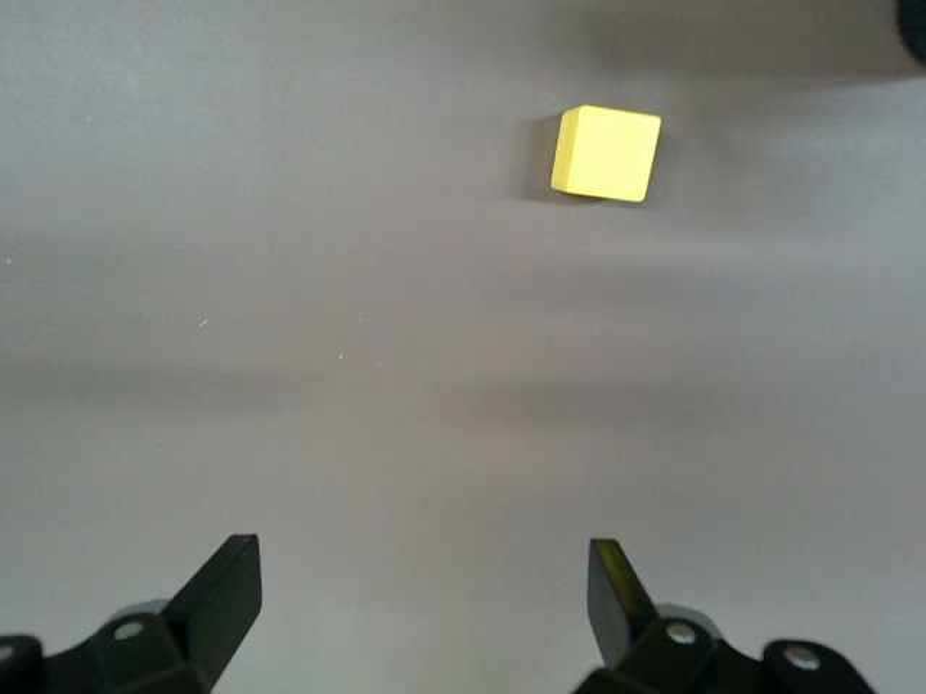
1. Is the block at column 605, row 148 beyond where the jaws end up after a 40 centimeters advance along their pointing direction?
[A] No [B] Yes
[A]
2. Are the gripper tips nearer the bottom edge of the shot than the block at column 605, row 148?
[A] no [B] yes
[B]
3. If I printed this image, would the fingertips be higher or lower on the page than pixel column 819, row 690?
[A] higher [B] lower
[A]
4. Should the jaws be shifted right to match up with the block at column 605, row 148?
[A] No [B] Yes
[B]
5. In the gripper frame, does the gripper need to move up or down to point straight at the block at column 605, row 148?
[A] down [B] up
[B]
